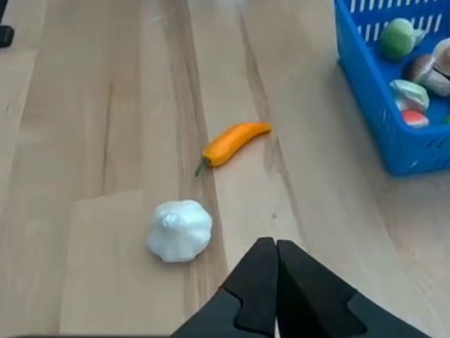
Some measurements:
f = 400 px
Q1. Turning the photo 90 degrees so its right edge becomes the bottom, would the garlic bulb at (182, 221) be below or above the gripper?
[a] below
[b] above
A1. [b]

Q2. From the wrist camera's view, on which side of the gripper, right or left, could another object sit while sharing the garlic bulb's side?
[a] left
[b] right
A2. [a]

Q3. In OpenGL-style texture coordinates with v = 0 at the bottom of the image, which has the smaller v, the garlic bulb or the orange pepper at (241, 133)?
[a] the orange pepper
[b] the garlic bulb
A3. [b]

